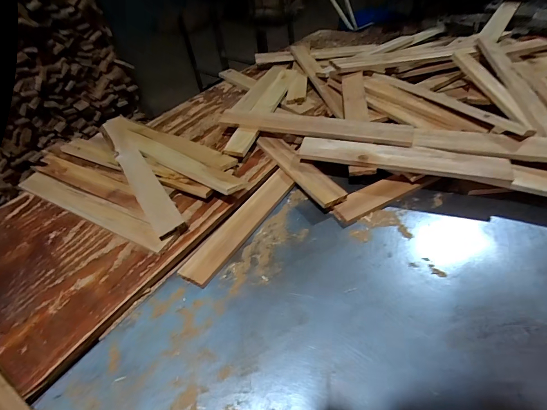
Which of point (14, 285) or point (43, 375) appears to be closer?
point (43, 375)

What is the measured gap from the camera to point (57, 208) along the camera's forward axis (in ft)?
2.199

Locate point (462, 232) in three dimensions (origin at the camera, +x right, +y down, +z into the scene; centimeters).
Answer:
(36.1, 5.2, 55.5)

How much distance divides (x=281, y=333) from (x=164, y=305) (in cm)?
20.7

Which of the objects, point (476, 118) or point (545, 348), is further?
point (476, 118)

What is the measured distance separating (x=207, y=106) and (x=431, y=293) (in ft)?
2.730

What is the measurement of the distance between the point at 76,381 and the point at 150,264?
197mm

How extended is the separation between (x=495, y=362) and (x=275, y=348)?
0.315 metres

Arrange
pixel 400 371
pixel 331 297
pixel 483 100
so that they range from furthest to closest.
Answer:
1. pixel 483 100
2. pixel 331 297
3. pixel 400 371

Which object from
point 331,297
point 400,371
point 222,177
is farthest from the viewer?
point 222,177

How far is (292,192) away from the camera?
2.155ft

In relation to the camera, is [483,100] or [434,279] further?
[483,100]

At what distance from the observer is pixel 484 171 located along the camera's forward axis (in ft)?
1.863

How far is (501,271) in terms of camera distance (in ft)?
1.615

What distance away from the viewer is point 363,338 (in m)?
0.449

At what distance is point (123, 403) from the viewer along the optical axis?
409 millimetres

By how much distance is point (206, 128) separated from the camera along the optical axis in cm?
85.8

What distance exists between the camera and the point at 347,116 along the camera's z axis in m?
0.772

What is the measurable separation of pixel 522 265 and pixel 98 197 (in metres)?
0.851

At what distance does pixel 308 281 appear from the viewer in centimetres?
51.5

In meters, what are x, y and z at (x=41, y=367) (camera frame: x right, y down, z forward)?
(-0.346, 0.244, 0.435)

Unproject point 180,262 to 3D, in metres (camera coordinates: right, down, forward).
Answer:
(-0.180, 0.111, 0.559)

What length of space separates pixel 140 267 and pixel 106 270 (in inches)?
2.58
